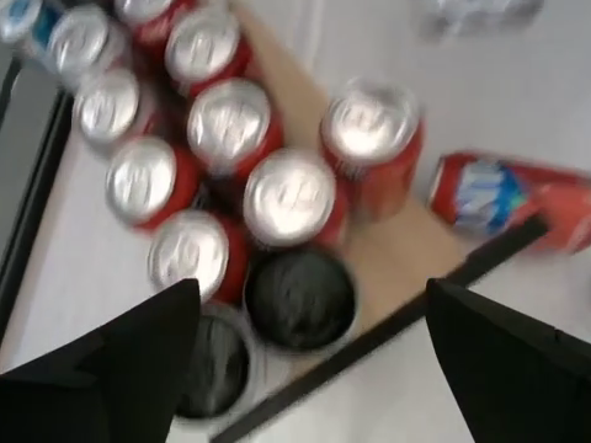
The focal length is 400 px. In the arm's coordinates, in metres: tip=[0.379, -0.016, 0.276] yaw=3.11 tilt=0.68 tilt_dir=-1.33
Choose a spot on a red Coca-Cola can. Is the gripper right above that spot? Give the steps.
Red Coca-Cola can: pixel (371, 123)
Where the gripper would land: (330, 315)
Offset right in the image: about 0.027 m
Offset up in the image: about 0.111 m
Image right, in the arm's axes = (cos(yaw), sin(yaw)) = (cos(3.11), sin(3.11)) = (-1.000, 0.032)
Image up, in the arm's axes = (-sin(yaw), cos(yaw)) = (-0.032, -1.000)
Move = offset right * image right + offset up * image up = 0.027 * (-1.000, 0.032) + 0.111 * (-0.032, -1.000) = (-0.031, -0.110) m
New position = tip + move = (0.379, -0.016) + (-0.031, -0.110) = (0.348, -0.126) m
Length of the move = sqrt((-0.031)^2 + (-0.110)^2) = 0.114 m
Lined up (within 0.02 m)? 0.114 >= 0.02, so no
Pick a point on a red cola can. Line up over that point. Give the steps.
Red cola can: pixel (154, 186)
Where the gripper would land: (330, 315)
Offset right in the image: about -0.112 m
Offset up in the image: about 0.087 m
Image right, in the arm's axes = (cos(yaw), sin(yaw)) = (cos(3.11), sin(3.11)) = (-1.000, 0.032)
Image up, in the arm's axes = (-sin(yaw), cos(yaw)) = (-0.032, -1.000)
Move = offset right * image right + offset up * image up = -0.112 * (-1.000, 0.032) + 0.087 * (-0.032, -1.000) = (0.109, -0.091) m
New position = tip + move = (0.379, -0.016) + (0.109, -0.091) = (0.488, -0.107) m
Length of the move = sqrt(0.109^2 + (-0.091)^2) = 0.142 m
Lined up before the move (within 0.02 m)? 0.142 >= 0.02, so no
